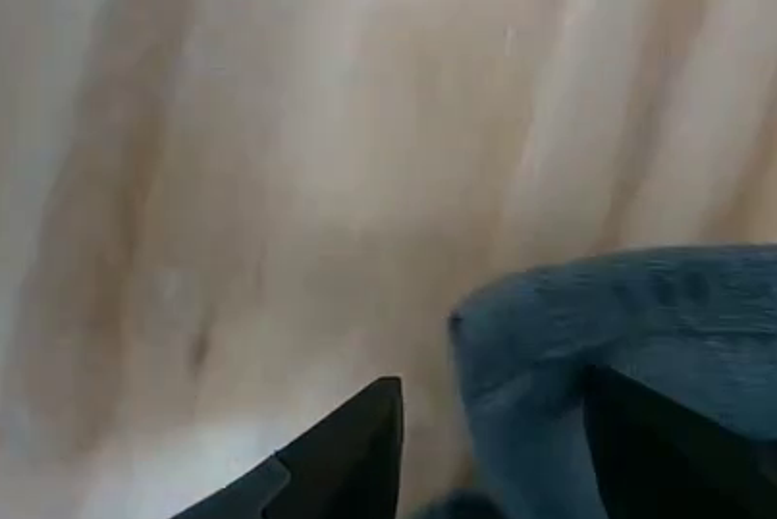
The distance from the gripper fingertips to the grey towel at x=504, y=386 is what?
0.009 meters
